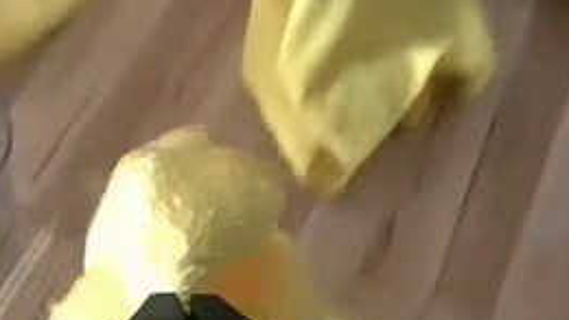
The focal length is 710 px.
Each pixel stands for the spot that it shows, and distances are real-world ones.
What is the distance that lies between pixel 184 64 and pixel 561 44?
28.5 cm

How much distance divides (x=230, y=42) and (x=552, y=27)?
24.7 cm

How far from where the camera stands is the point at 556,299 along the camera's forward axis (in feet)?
1.649

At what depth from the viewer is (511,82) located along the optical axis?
1.878ft

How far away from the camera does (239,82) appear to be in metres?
0.530

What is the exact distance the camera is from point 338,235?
0.492 m

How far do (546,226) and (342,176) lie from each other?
0.464 ft

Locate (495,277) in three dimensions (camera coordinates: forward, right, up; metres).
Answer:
(0.501, 0.134, -0.078)

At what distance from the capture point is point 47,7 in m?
0.511

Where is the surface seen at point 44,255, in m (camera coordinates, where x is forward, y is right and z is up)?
(0.445, -0.157, -0.062)

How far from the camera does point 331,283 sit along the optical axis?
1.563ft

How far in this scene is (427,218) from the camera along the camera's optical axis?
51.1cm

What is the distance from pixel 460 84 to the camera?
56.3 centimetres

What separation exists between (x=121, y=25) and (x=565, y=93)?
330 mm

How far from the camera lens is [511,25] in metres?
0.596

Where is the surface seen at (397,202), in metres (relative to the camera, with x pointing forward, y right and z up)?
(0.512, 0.073, -0.030)

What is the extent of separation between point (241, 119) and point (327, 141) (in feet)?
0.211

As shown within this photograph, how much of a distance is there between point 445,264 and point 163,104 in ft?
0.723
